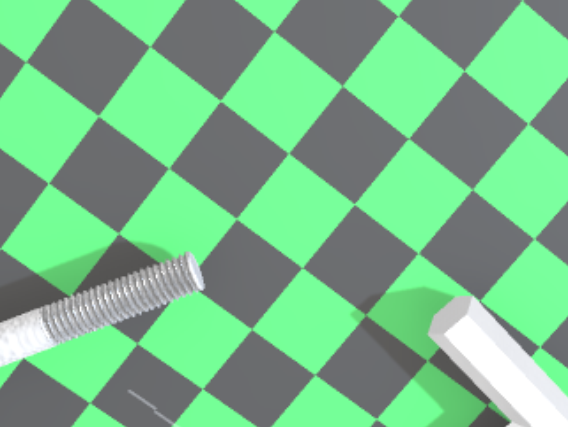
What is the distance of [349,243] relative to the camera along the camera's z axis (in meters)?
0.139

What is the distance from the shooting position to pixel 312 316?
14.2 cm

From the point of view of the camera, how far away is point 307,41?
0.132m

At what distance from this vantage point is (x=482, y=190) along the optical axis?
5.43 inches

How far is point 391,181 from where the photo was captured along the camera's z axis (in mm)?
137

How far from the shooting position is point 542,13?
0.132m
